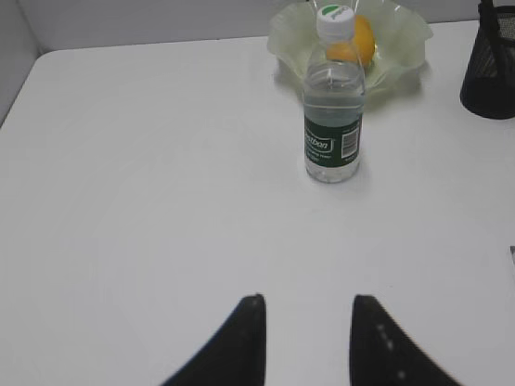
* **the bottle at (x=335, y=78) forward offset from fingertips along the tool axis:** 31.7cm
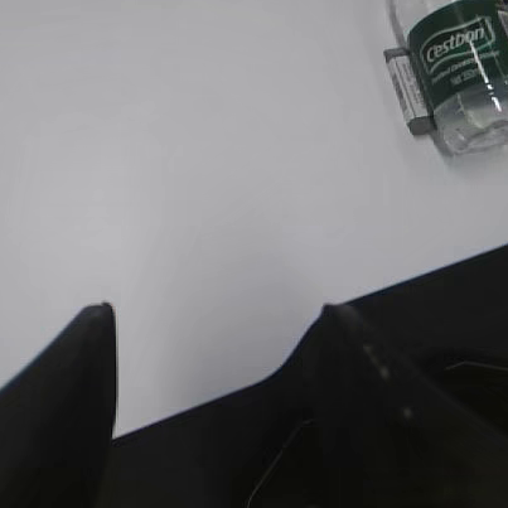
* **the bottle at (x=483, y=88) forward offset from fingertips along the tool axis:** 24.6cm
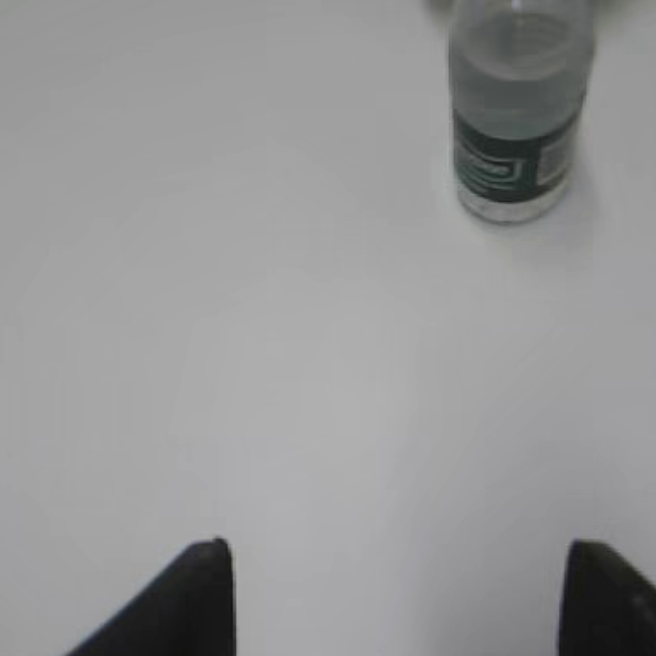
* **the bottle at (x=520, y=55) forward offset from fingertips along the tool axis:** 23.9cm
